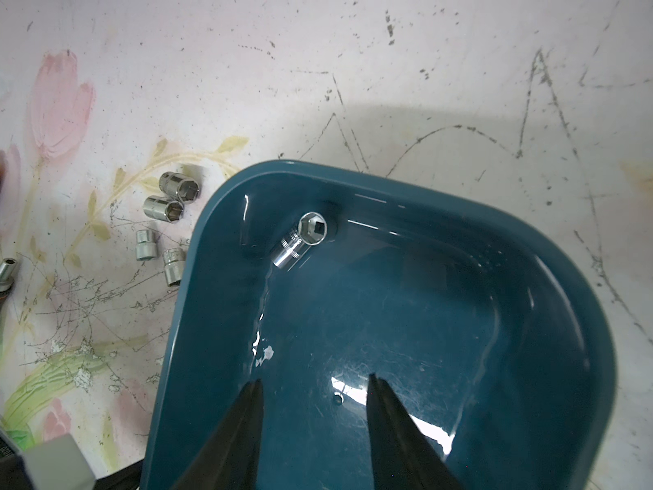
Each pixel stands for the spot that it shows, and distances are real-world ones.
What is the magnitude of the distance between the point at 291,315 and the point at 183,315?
0.234 ft

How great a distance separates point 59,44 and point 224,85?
0.23 meters

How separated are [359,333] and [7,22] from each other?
514 mm

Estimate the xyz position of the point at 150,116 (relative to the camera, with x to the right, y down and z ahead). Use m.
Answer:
(-0.154, -0.105, 0.230)

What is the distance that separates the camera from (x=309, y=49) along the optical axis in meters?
0.18

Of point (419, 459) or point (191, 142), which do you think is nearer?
point (419, 459)

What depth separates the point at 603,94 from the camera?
0.14 m

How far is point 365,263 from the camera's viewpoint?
17.1 centimetres

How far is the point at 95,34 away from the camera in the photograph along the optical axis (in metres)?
0.25

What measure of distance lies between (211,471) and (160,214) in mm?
196

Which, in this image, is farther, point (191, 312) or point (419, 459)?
point (191, 312)

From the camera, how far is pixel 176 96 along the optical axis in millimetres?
220

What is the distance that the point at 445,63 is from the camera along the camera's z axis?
15.7 cm

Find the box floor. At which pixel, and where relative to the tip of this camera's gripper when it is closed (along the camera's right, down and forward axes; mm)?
(432,317), offset (64, -11, 64)

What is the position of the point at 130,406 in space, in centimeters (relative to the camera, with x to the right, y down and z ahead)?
(-18.2, 13.9, 24.7)

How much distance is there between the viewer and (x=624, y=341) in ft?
0.45

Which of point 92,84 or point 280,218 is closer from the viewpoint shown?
point 280,218

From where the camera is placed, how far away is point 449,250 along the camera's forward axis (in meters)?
0.15
